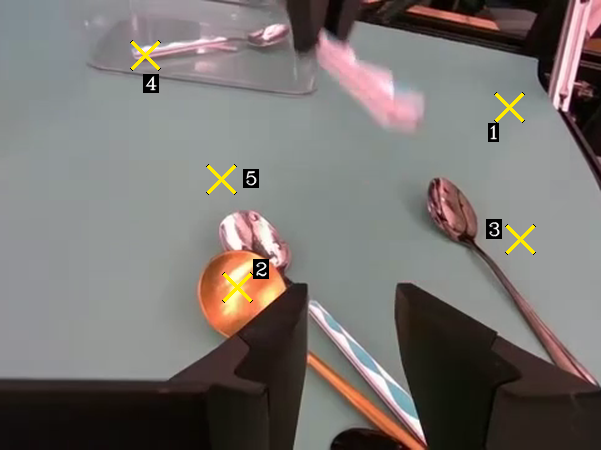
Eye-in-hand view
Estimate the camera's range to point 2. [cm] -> About 21.3 cm.
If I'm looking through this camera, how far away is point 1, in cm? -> About 45.2 cm.
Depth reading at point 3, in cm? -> About 30.3 cm.
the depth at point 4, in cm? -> About 41.7 cm.
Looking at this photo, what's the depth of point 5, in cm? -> About 30.6 cm.
